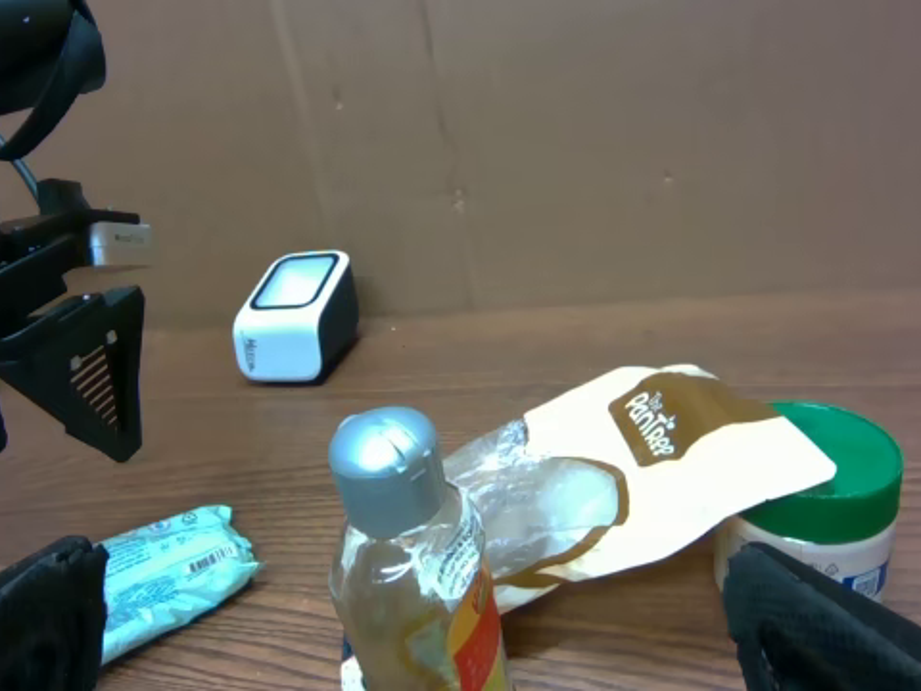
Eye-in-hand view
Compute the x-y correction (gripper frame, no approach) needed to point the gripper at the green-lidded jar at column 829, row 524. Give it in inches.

right 5.8 in, down 3.3 in

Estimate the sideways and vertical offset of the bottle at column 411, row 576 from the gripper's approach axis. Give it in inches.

left 0.2 in, down 2.5 in

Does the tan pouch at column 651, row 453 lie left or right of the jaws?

right

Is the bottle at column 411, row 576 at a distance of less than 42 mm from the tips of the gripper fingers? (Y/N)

N

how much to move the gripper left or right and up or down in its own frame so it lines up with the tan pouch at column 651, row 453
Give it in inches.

right 4.0 in, down 3.7 in

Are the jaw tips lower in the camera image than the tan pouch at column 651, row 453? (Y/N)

Y

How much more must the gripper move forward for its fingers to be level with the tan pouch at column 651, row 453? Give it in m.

roughly 0.168 m

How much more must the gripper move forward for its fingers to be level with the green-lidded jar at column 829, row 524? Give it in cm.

roughly 10.9 cm

